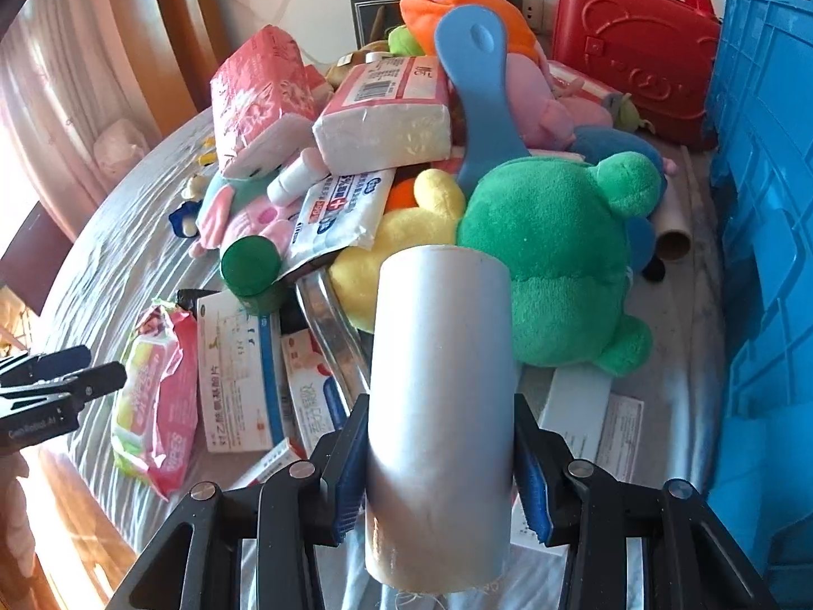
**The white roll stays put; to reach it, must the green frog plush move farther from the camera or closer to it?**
closer

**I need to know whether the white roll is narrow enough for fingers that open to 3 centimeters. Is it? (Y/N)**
N

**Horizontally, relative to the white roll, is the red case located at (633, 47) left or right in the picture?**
right

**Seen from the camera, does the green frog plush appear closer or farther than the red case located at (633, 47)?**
closer

